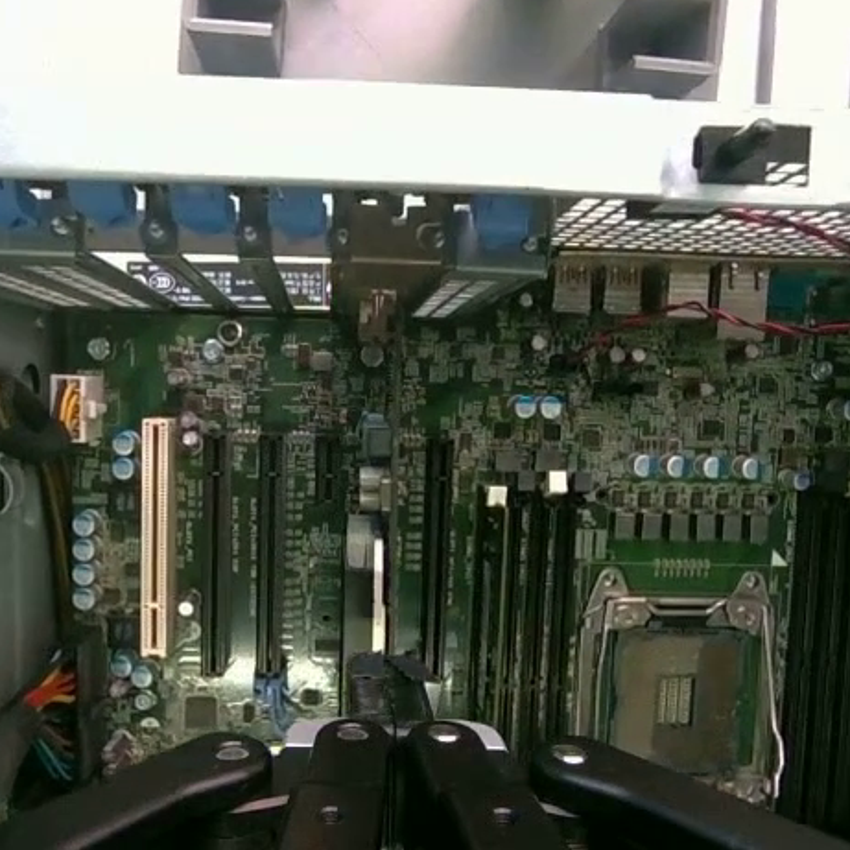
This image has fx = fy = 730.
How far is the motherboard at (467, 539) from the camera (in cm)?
27.5
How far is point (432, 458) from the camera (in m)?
0.269
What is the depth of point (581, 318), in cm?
26.7
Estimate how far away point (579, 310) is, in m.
0.254
